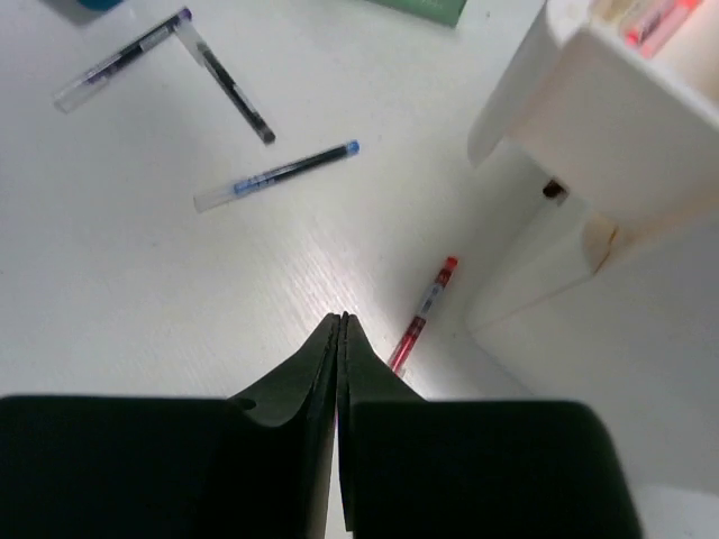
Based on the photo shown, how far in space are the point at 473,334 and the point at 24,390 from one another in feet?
1.029

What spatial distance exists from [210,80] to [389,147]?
166 mm

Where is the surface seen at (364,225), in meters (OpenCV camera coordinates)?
(0.004, -0.041, 0.359)

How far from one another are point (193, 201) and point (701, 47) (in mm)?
343

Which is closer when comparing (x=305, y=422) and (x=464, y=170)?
(x=305, y=422)

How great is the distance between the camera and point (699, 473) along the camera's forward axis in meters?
0.256

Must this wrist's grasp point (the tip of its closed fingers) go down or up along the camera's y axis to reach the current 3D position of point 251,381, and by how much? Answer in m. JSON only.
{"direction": "down", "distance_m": 0.057}

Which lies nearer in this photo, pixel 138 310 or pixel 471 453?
pixel 471 453

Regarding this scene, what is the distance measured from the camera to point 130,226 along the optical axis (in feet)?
1.084

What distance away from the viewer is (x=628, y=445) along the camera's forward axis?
0.949 feet

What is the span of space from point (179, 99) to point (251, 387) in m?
0.356

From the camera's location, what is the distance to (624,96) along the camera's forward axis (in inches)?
6.02

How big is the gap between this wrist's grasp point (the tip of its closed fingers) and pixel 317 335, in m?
0.029

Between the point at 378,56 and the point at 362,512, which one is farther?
the point at 378,56

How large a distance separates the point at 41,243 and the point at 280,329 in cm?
18.5

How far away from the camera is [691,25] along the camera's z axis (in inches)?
9.71

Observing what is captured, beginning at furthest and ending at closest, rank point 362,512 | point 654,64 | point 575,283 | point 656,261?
1. point 575,283
2. point 656,261
3. point 654,64
4. point 362,512

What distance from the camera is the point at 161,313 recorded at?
314mm

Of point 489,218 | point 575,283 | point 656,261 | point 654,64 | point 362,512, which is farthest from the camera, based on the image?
point 489,218

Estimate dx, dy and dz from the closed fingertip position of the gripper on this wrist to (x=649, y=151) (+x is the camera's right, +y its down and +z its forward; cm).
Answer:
(11.3, -6.3, 1.1)

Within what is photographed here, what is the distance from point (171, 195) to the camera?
1.123 ft

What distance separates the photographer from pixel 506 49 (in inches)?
17.38

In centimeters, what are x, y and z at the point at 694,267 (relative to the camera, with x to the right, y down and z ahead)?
(12.6, -0.3, 16.3)

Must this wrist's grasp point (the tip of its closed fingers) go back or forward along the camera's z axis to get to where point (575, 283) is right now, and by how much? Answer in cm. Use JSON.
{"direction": "forward", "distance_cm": 6.6}

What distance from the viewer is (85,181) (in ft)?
1.102

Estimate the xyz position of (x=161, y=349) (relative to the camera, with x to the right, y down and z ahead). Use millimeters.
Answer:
(-139, 52, 307)

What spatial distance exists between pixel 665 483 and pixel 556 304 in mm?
168
